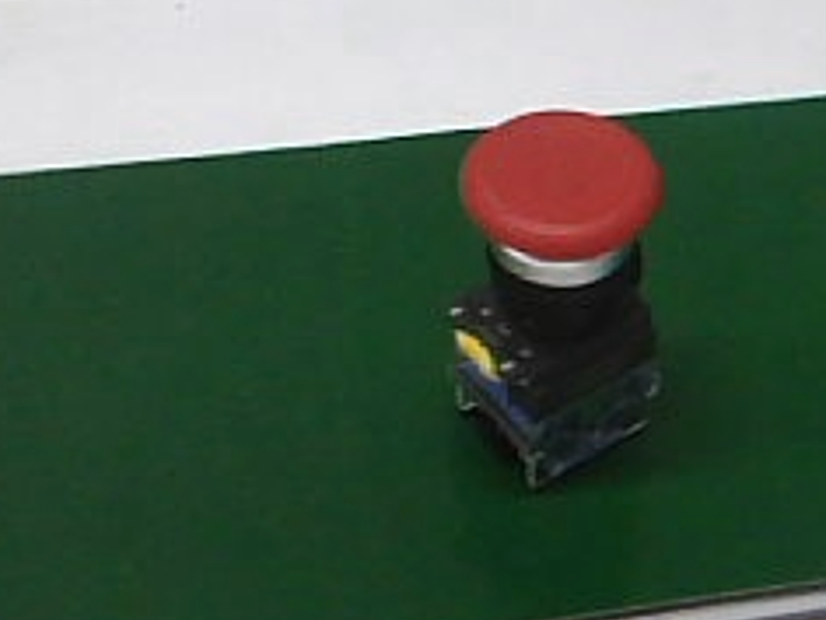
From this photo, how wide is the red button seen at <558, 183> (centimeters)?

Approx. 3.7 cm

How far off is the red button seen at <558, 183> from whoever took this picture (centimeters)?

Approx. 32.5 cm

